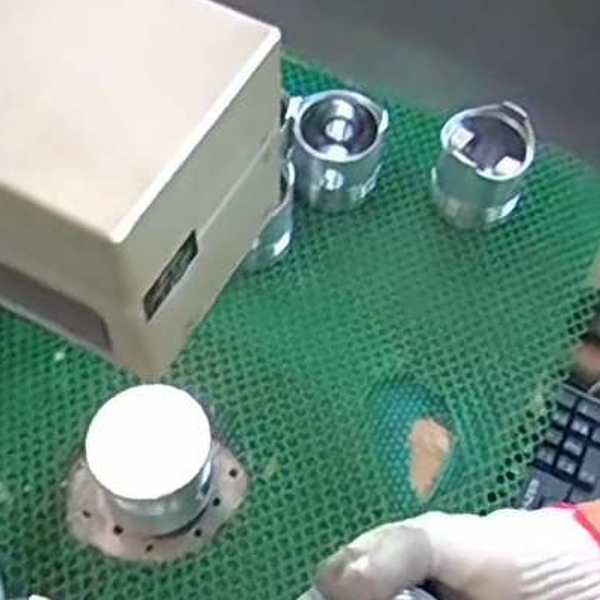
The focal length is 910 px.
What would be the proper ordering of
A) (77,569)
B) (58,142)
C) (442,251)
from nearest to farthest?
1. (58,142)
2. (77,569)
3. (442,251)

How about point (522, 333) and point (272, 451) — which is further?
point (522, 333)

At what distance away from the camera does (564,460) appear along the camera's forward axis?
2.511 ft

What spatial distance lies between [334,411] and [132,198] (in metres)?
0.434

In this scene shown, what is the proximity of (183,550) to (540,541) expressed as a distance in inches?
13.40

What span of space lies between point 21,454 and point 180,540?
133 millimetres

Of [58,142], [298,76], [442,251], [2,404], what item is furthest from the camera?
[298,76]

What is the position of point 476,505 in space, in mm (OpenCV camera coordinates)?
(131, 152, 664)

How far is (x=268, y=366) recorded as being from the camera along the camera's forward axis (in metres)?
0.704

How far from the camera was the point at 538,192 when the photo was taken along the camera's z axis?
812 mm

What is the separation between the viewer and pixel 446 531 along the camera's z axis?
1.096ft

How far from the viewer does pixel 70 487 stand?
644 mm

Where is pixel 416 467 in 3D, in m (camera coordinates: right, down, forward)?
(0.087, 0.125, 0.669)

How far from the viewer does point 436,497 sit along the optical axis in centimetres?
65.9

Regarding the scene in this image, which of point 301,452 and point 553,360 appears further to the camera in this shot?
point 553,360

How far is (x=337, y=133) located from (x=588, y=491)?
37.2 centimetres

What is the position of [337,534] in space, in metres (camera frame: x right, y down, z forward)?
(0.027, 0.166, 0.636)

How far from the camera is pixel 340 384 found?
69.4 centimetres

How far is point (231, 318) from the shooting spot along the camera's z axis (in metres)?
0.732

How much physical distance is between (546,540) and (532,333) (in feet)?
1.313

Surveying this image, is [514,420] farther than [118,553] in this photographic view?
Yes

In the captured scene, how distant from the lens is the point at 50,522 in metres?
0.632

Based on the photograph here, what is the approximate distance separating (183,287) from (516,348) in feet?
1.540
